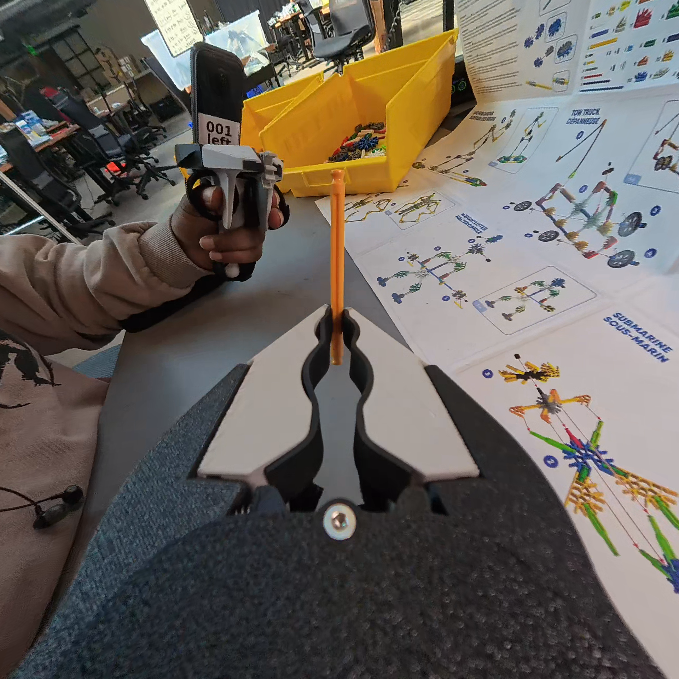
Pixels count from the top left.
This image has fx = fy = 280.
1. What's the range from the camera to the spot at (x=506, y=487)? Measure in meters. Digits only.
0.061
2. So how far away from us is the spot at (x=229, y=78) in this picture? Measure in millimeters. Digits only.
265
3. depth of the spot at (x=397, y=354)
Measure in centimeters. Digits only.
10.1
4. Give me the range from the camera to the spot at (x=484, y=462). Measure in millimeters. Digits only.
66
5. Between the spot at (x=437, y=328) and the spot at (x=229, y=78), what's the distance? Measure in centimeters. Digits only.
29.9
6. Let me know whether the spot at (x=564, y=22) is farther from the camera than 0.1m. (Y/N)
Y
